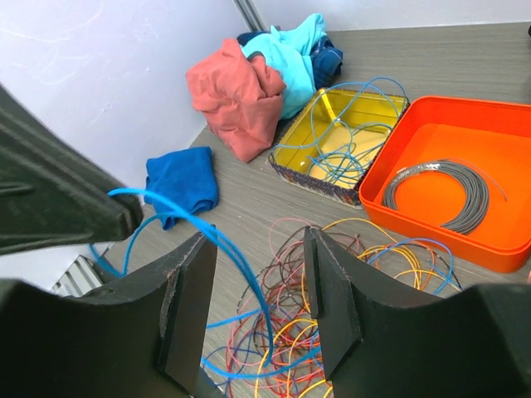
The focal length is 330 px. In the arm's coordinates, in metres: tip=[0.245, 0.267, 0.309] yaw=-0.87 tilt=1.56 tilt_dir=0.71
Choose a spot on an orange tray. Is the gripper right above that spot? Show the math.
Orange tray: pixel (487, 134)
Going straight down, the gripper lands at: (389, 364)
Offset right in the picture ≈ 0.190 m
Offset up in the picture ≈ 0.260 m
Picture right, in the arm's axes = (cos(yaw), sin(yaw)) = (cos(-0.87), sin(-0.87)) = (0.645, -0.764)
Picture up, in the arm's axes = (-sin(yaw), cos(yaw)) = (0.764, 0.645)
Move = offset right * picture right + offset up * picture up = 0.190 * (0.645, -0.764) + 0.260 * (0.764, 0.645) = (0.321, 0.023) m
New position = tip + move = (0.245, 0.267) + (0.321, 0.023) = (0.566, 0.290) m
Distance to move = sqrt(0.321^2 + 0.023^2) = 0.322 m
Lined up (within 0.02 m)? 0.322 >= 0.02, so no
